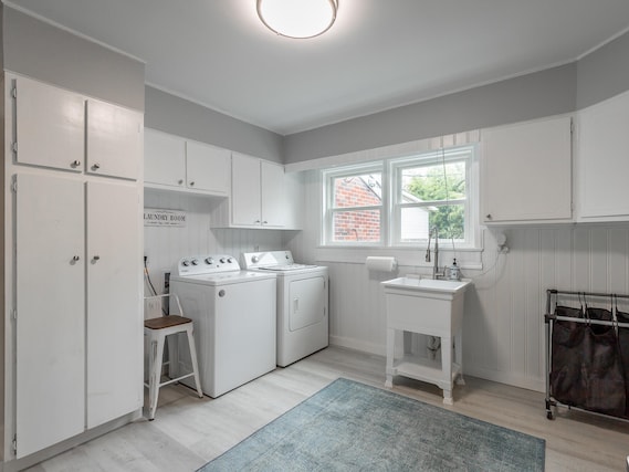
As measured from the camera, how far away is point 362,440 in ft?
6.72

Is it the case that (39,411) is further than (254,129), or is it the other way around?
(254,129)

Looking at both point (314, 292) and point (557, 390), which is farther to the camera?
point (314, 292)

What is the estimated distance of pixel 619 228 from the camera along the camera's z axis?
2.30 meters

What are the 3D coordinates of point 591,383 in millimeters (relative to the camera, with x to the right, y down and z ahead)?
(1809, 958, 2110)

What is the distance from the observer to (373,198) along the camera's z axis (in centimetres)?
370

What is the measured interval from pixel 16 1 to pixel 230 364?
103 inches

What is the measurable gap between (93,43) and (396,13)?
1.87 meters

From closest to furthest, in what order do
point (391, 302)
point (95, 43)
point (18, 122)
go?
1. point (18, 122)
2. point (95, 43)
3. point (391, 302)

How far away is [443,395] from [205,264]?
2.34 m

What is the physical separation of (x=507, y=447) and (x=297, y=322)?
1.96 m

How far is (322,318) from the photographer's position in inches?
145

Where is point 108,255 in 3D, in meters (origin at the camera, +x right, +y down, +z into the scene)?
(-1.31, 0.13, 2.12)

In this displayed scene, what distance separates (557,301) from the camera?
2546mm

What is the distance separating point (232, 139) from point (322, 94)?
3.41 feet

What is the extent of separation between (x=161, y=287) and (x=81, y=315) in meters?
0.97

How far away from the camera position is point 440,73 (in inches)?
99.0

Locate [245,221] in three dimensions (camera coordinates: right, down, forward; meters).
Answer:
(-0.71, -0.15, 3.42)

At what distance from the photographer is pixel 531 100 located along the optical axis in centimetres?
247

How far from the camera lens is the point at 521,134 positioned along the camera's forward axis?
2.45m

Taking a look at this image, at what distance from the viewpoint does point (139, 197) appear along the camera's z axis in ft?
7.50

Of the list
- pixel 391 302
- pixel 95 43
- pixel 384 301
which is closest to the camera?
pixel 95 43

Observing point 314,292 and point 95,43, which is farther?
point 314,292
